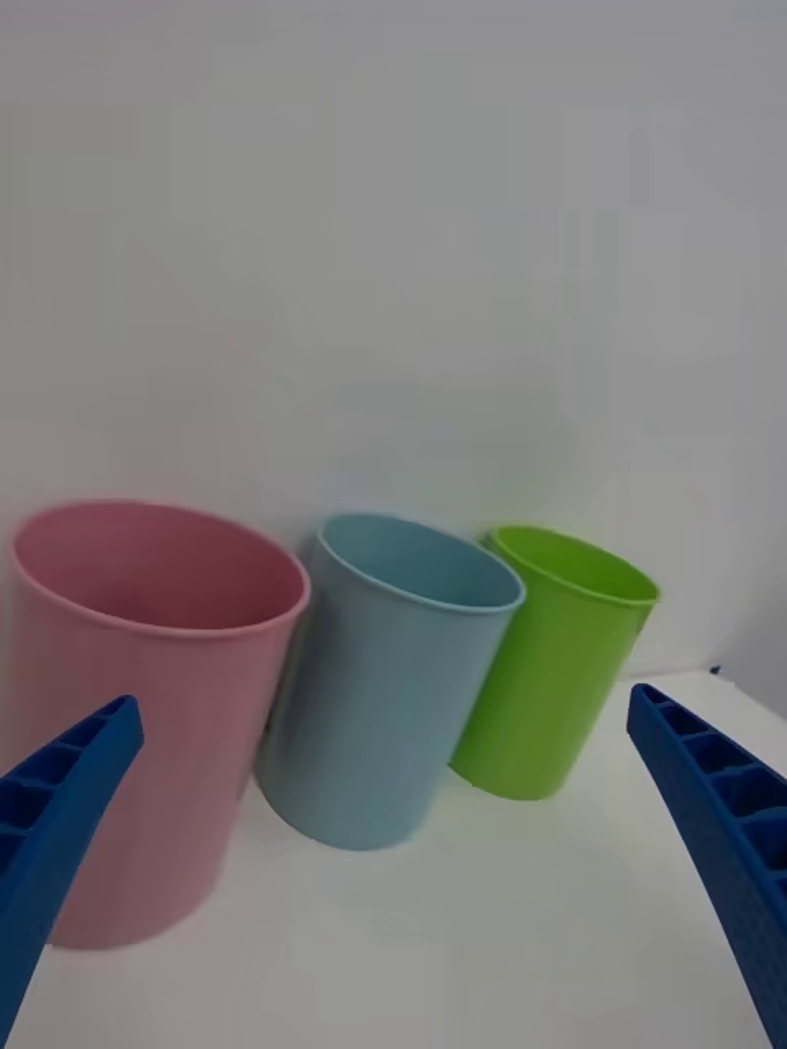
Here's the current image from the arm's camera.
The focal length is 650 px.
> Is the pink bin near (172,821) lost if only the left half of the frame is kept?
no
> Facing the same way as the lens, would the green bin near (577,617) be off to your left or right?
right
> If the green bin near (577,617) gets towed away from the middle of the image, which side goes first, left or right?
right
